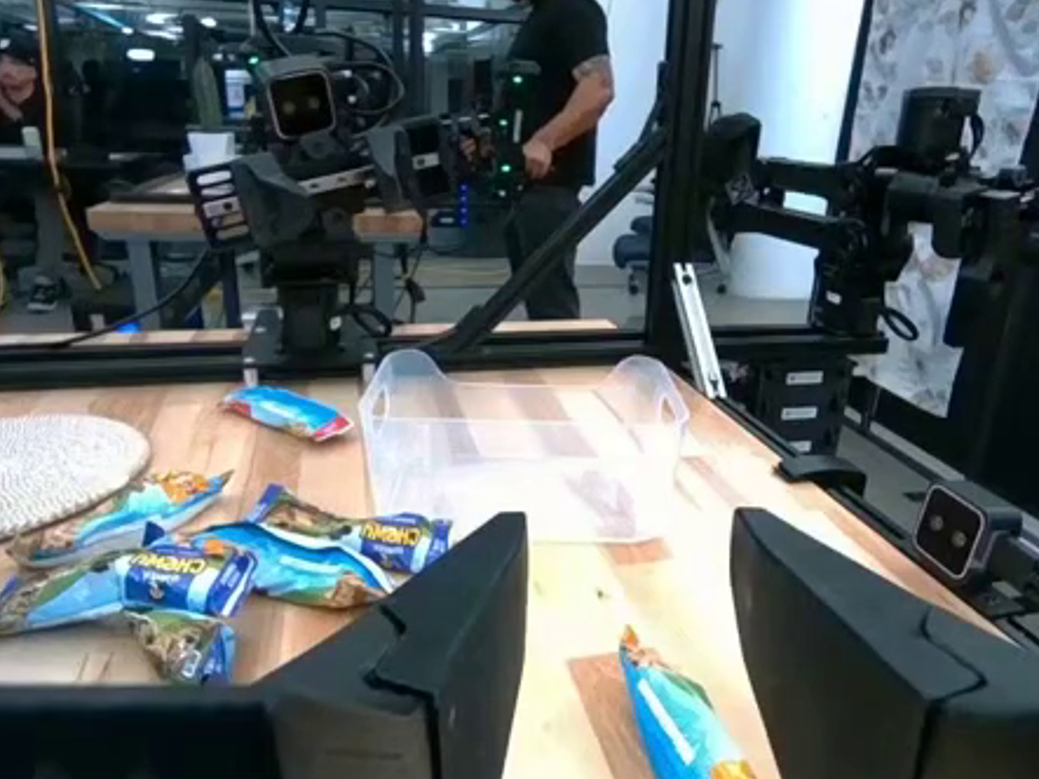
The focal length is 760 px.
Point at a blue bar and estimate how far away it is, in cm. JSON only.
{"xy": [690, 737], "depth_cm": 28.4}
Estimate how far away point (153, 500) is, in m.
0.447
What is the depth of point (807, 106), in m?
3.299
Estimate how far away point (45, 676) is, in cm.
33.7
